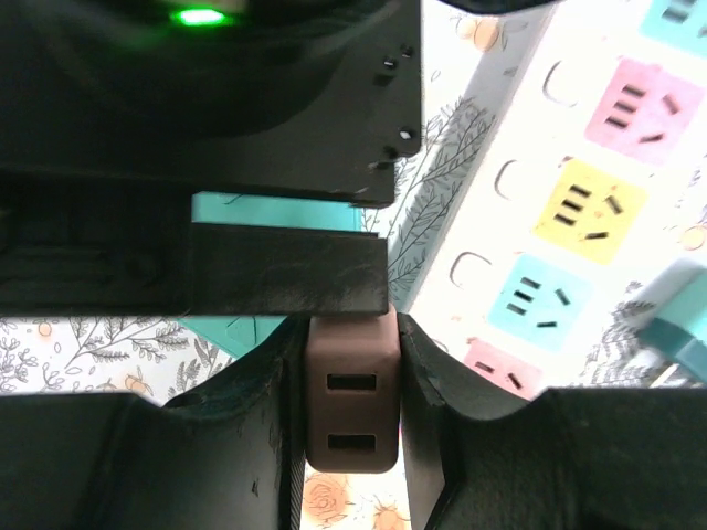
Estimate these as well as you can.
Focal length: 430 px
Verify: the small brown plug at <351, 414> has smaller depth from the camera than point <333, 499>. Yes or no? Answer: Yes.
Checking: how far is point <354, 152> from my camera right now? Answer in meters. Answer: It's about 0.093 m away.
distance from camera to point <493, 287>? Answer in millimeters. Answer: 185 mm.
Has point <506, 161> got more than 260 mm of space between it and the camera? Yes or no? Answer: No.
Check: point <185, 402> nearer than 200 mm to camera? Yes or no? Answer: Yes.
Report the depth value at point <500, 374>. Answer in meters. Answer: Its depth is about 0.189 m.
